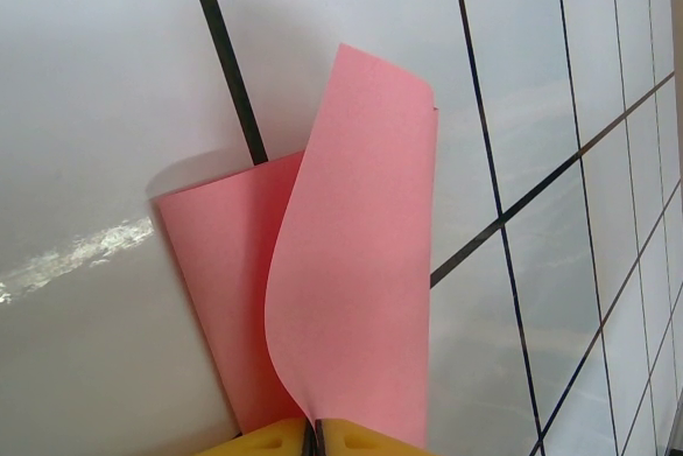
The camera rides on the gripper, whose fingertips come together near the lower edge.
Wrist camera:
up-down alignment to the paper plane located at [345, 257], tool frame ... up: 2.9 centimetres
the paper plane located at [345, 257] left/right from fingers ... right: 0.7 centimetres
